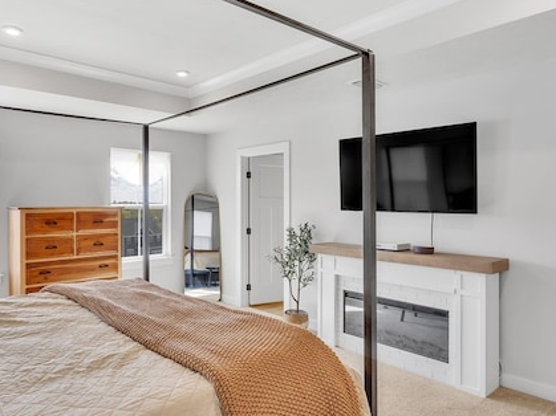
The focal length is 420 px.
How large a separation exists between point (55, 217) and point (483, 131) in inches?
154

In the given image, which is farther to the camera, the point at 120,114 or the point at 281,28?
the point at 120,114

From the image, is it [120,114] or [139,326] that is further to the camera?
[120,114]

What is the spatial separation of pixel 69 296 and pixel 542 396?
324 centimetres

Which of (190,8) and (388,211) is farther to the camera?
(388,211)

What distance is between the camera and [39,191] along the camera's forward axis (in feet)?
14.0

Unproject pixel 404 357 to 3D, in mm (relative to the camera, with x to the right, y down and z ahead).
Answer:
(1015, 1229, 3621)

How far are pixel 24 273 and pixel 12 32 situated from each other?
2.21 m

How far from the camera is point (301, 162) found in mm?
4728

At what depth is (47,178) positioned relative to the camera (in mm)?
4322

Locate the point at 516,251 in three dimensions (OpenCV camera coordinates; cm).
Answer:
(170, 31, 328)

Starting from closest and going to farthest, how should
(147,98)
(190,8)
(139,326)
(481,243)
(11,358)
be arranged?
(11,358)
(139,326)
(190,8)
(481,243)
(147,98)

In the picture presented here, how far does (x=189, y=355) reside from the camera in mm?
1503

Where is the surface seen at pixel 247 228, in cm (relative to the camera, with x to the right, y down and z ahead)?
(-42, 27, 547)

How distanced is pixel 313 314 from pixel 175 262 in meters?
2.06

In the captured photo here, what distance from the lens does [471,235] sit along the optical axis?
350 cm

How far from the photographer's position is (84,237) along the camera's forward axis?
13.8ft

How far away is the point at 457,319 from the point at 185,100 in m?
3.32

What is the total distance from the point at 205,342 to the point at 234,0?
1.31 m

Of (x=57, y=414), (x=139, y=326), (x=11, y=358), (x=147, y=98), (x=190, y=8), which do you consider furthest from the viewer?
(x=147, y=98)

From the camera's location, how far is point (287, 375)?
1.55 metres

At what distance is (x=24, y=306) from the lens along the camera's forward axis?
2.18 metres

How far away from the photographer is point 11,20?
8.75 ft
